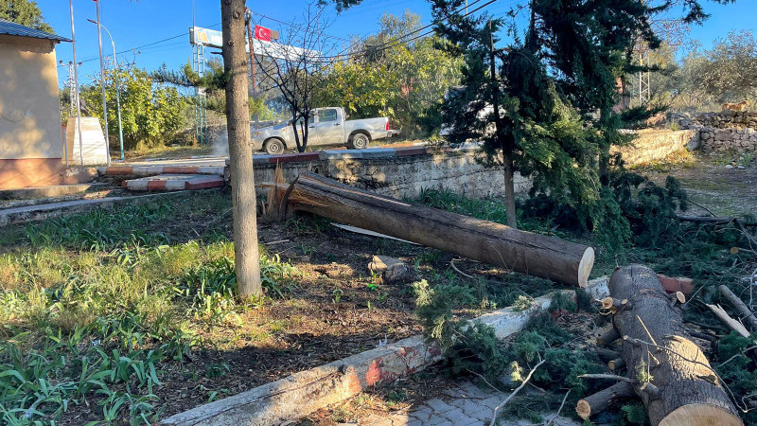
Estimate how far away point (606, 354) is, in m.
3.726
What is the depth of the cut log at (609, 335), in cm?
397.9
